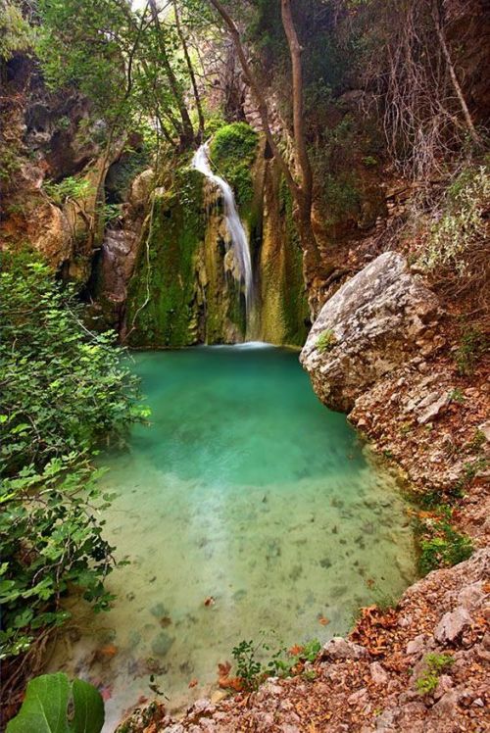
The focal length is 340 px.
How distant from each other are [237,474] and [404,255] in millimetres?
3369

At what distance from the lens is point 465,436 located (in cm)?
307

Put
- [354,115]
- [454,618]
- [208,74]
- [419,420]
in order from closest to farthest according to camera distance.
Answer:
[454,618] < [419,420] < [354,115] < [208,74]

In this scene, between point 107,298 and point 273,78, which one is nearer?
point 273,78

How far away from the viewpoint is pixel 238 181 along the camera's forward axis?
32.7ft

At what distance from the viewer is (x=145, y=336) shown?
34.4ft

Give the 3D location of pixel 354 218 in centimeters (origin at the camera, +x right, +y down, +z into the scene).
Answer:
(199, -271, 629)

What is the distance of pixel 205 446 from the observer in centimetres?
467

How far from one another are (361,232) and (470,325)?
3.32 meters

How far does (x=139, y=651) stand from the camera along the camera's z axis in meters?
2.06

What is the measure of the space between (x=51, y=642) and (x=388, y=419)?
3503 mm

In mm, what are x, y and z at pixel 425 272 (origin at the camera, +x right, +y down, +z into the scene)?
(2075, -1074, 3957)

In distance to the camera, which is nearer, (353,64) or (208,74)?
(353,64)

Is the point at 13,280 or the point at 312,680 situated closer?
the point at 312,680

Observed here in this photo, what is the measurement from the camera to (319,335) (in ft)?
15.5

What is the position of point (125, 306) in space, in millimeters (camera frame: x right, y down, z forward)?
(-3756, -1901, 10875)

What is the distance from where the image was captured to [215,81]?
1273 cm

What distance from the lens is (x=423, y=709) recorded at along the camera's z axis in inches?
44.9

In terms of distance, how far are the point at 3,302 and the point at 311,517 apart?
166 inches

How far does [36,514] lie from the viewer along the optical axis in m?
2.05

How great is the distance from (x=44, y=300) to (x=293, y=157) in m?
6.69

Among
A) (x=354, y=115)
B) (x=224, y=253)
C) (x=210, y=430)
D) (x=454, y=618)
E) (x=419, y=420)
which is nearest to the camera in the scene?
(x=454, y=618)

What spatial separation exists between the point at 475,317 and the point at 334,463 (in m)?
2.18
